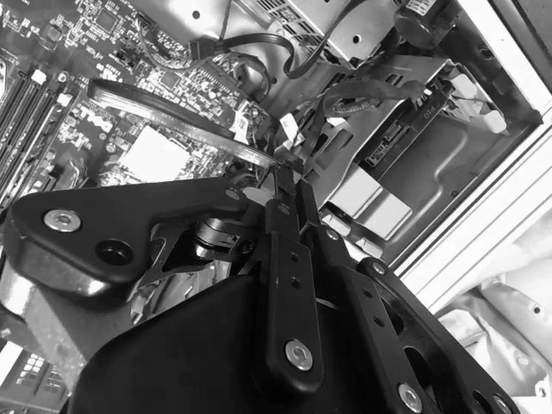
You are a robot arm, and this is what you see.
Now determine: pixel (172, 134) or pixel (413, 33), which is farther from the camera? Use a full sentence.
Between pixel (172, 134) and pixel (413, 33), the object deeper in the scene is pixel (172, 134).
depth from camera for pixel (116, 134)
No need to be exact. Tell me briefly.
Pixel (116, 134) appears at a camera distance of 288 millimetres.
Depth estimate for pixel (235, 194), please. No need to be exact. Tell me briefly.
Pixel (235, 194) lies at roughly 113 millimetres from the camera.
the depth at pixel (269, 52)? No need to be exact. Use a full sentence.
Seen from the camera, pixel (269, 52) lies at a depth of 290 millimetres.
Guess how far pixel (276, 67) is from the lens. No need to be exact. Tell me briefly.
The distance between the lens and pixel (276, 67) is 300 millimetres.
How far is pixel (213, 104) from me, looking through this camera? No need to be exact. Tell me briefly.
In camera coordinates, pixel (213, 104) has a depth of 294 millimetres.
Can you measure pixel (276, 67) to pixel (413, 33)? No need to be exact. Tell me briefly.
From pixel (276, 67) to pixel (413, 33) it is 133 millimetres.
